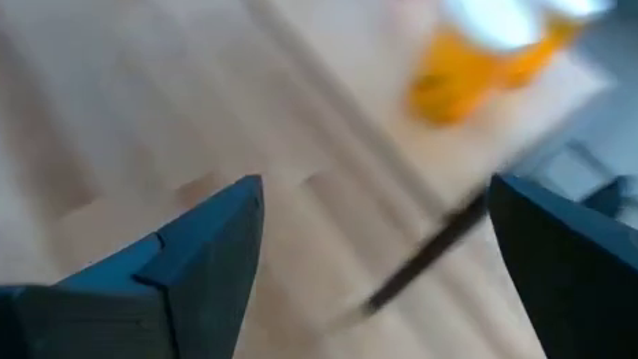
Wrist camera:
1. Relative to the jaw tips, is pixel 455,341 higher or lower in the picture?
In the picture, pixel 455,341 appears lower than the jaw tips.
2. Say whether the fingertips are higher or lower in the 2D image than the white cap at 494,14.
In the 2D image, the fingertips appear lower than the white cap at 494,14.
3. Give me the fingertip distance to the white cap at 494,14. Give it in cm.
Measured at the fingertips, my distance to the white cap at 494,14 is 14.3 cm.
